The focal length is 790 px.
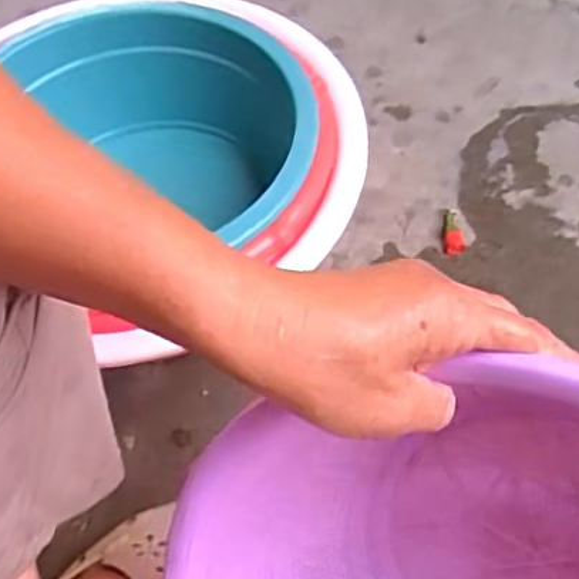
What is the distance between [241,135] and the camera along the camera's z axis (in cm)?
76.7

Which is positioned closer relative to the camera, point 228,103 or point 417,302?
point 417,302

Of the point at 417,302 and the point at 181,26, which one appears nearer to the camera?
the point at 417,302

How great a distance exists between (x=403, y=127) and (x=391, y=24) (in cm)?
15.8

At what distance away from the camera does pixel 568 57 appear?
848mm

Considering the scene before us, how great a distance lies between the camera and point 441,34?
88.3cm

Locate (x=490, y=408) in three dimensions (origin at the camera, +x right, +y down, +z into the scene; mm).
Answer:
(108, 64, 420)

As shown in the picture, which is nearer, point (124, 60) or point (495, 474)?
point (495, 474)

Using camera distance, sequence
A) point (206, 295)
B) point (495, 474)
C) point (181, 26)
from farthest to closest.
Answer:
1. point (181, 26)
2. point (495, 474)
3. point (206, 295)

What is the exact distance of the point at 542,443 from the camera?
418 millimetres

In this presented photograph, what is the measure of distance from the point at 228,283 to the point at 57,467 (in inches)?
9.29

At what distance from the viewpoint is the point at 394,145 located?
796mm

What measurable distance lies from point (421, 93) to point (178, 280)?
2.102 ft

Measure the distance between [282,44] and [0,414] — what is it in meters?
0.43

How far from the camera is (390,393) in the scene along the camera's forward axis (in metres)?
0.27

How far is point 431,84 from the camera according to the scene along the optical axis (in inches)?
33.08

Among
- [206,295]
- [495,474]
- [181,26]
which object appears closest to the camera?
[206,295]

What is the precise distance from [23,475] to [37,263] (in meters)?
0.18

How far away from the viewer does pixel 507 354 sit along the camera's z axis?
0.28 metres

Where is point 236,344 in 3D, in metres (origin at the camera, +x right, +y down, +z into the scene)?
(-0.016, 0.018, 0.259)

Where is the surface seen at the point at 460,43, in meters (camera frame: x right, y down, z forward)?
(0.193, -0.278, 0.870)

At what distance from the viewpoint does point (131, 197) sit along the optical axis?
0.26m

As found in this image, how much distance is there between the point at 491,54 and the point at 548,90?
0.253 feet
